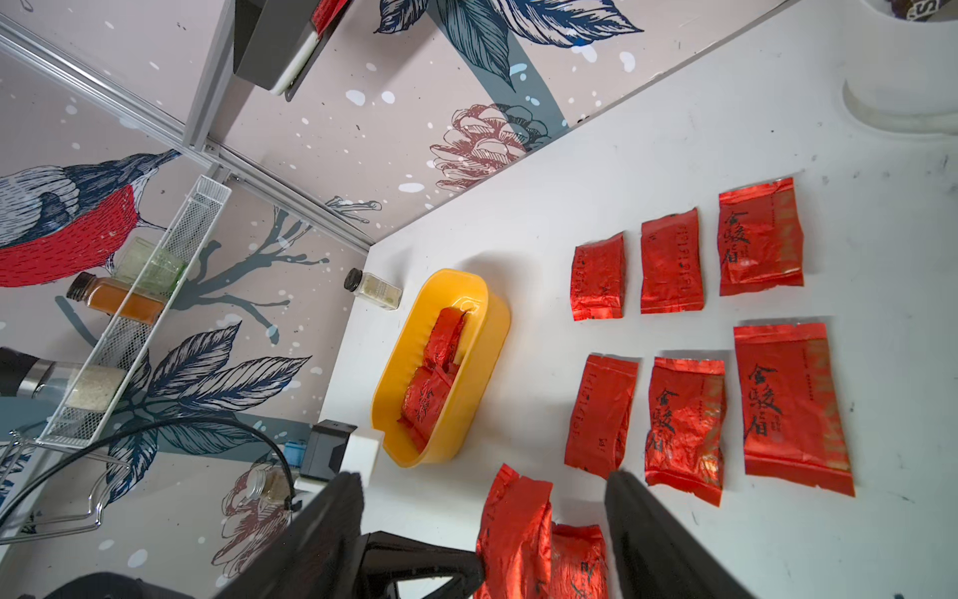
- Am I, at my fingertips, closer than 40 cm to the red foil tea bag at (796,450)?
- yep
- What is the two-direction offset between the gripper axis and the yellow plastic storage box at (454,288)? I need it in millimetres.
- You'd move 44 mm to the left and 133 mm down.
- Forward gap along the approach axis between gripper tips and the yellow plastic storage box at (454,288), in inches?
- Looks like 15.9 in.
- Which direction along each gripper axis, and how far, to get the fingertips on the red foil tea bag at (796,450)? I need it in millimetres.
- Using the gripper's own axes, the move from the fingertips to the red foil tea bag at (796,450) is 213 mm to the right, 101 mm down and 99 mm forward.
